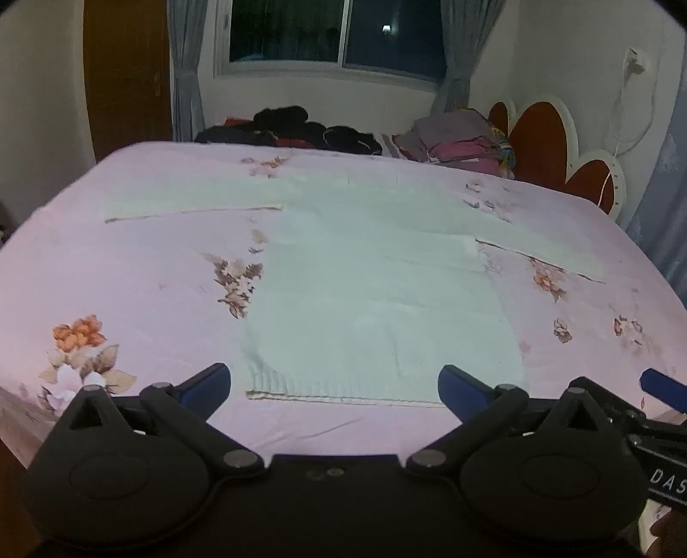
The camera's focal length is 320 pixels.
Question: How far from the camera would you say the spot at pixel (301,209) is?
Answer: Around 58.7 centimetres.

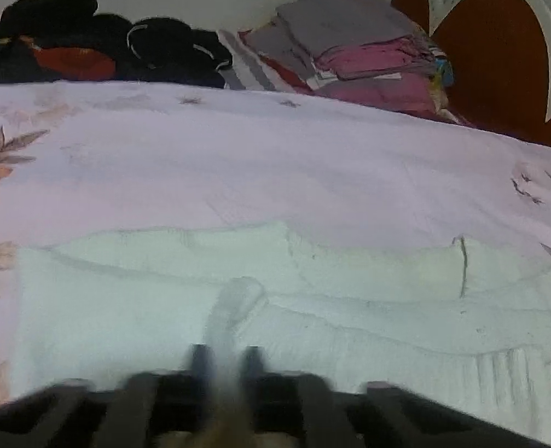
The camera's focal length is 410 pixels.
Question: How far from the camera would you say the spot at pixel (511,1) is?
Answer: Around 108.8 centimetres.

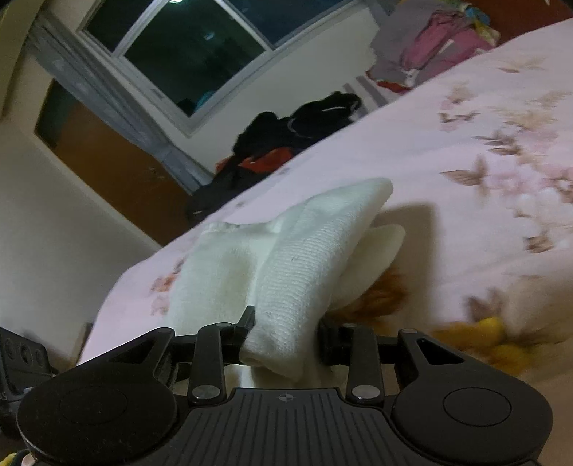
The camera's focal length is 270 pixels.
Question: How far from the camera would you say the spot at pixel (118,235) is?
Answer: Around 237.2 centimetres.

